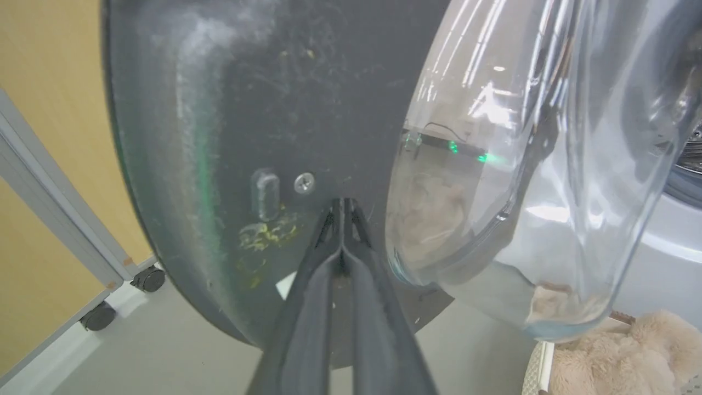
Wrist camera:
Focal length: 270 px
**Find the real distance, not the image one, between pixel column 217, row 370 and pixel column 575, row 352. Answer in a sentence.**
I get 66.2 centimeters.

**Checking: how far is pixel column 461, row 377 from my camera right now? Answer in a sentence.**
Its depth is about 48.3 centimeters.

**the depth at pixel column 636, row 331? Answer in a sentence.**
I'd say 37.2 centimeters.

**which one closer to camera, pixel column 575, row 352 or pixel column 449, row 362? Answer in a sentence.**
I'd say pixel column 575, row 352.

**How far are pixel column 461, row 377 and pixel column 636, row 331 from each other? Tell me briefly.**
Close to 28.4 centimeters.

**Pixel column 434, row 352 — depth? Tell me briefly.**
Somewhere near 52.3 centimeters.

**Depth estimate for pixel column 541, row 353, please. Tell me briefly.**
Roughly 39.7 centimeters from the viewpoint.

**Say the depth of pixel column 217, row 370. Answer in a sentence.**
It's about 55.3 centimeters away.

